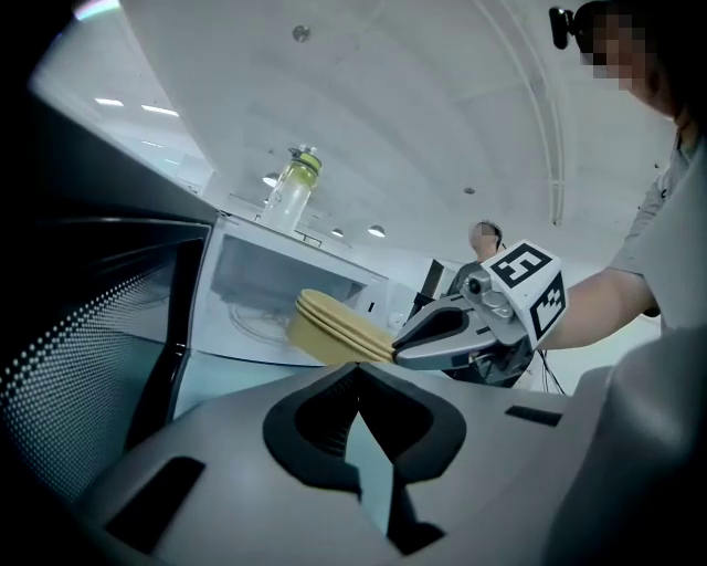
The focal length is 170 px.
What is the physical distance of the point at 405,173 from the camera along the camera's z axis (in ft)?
10.759

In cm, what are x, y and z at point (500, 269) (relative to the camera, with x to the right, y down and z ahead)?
(16.5, -1.3, 15.3)

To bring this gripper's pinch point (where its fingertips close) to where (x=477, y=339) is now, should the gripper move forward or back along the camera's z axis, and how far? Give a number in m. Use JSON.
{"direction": "forward", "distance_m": 0.027}

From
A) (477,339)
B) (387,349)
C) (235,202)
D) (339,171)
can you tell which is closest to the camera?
(477,339)

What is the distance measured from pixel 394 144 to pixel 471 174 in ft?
5.256

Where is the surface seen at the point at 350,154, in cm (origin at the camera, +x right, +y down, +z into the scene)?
(-9.2, -281.6, 319.5)

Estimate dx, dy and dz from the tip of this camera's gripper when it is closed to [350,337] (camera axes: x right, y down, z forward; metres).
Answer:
(-0.012, 0.009, 0.066)

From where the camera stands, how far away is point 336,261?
299mm

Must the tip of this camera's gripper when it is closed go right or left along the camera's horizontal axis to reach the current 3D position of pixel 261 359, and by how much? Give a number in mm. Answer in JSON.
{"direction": "left", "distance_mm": 190}

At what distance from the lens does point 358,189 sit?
175.11 inches

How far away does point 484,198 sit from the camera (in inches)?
116.56

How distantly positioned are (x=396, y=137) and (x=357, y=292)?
345.3 centimetres

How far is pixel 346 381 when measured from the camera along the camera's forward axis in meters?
0.088

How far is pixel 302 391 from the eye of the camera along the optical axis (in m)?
0.067

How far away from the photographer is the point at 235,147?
2.726 meters

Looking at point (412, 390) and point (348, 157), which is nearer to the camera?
point (412, 390)

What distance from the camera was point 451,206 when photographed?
373.5 centimetres

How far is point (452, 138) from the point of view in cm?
203.7

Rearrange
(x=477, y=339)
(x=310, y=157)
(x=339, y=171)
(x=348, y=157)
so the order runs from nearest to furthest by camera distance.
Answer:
(x=477, y=339) < (x=310, y=157) < (x=348, y=157) < (x=339, y=171)

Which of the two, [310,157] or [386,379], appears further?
[310,157]

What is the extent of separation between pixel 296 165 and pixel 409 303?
14.70 inches

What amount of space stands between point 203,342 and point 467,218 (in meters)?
5.163

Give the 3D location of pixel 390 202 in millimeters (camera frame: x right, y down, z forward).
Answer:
(1048, -2294, 4599)

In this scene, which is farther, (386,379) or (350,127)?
(350,127)

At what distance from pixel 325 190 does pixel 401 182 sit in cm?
247.4

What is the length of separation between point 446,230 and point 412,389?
5226 mm

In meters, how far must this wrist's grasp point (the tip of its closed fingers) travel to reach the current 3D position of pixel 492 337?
0.129
